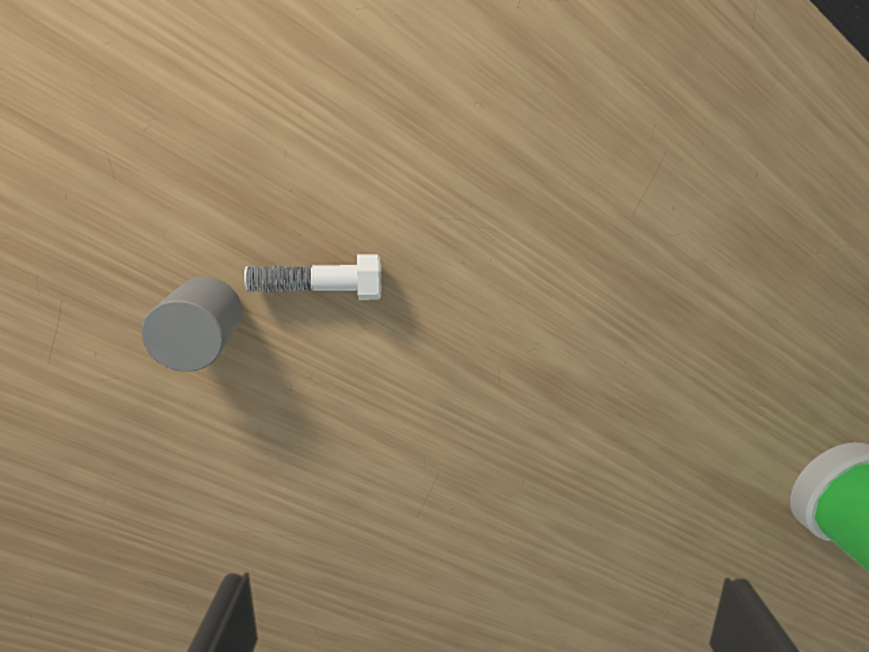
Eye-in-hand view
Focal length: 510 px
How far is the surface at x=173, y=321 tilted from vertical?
around 90°
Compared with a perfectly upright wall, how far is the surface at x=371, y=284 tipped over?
around 89°
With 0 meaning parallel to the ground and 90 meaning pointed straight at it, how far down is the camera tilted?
around 68°
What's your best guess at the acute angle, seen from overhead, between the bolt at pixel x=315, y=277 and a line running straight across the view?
around 1°
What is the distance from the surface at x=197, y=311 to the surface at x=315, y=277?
around 67 mm
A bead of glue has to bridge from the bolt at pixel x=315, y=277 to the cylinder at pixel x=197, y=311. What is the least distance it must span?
around 11 mm
